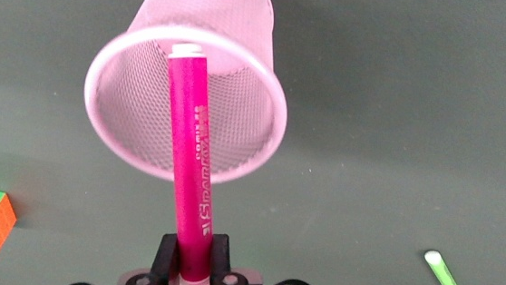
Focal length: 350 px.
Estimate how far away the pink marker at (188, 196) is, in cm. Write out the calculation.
Actual size ≈ 1.4 cm
Opposite edges: (175, 197), (210, 196)
Size in pixels = √((210 - 175)² + (197 - 196)²) = 35 px
Distance = focal length · actual size / size in pixels = 350 · 1.4 / 35 = 14.0 cm
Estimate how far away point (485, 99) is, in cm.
24.8
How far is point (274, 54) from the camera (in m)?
0.240
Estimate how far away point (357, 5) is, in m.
0.211
